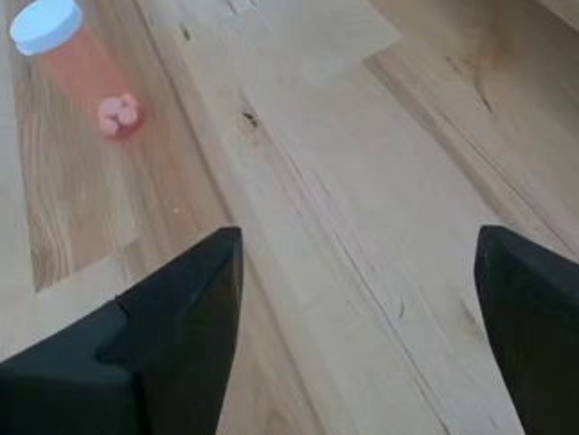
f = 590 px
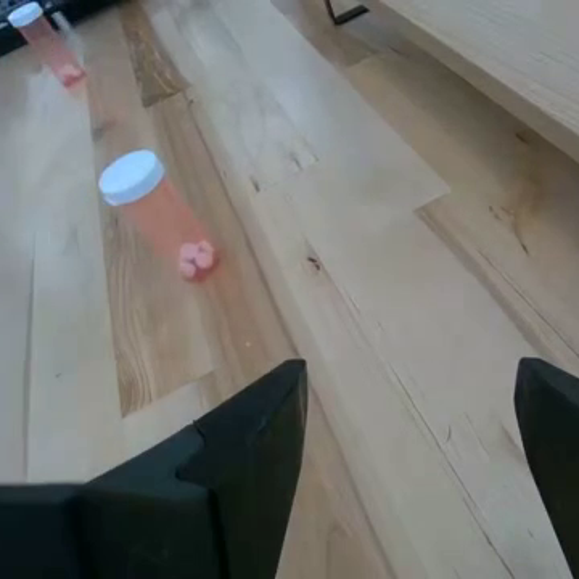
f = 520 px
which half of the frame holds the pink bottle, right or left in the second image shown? left
